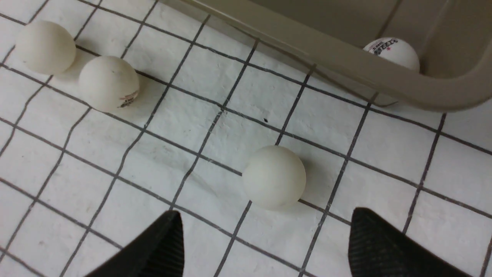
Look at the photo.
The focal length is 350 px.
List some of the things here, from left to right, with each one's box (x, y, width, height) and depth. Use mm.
1. white ping pong ball: [15, 21, 61, 54], 257 mm
2. white ping pong ball: [78, 56, 61, 56], 238 mm
3. brown plastic bin: [183, 0, 309, 111], 227 mm
4. white ping pong ball: [242, 146, 64, 64], 205 mm
5. white ping pong ball: [364, 37, 56, 35], 212 mm

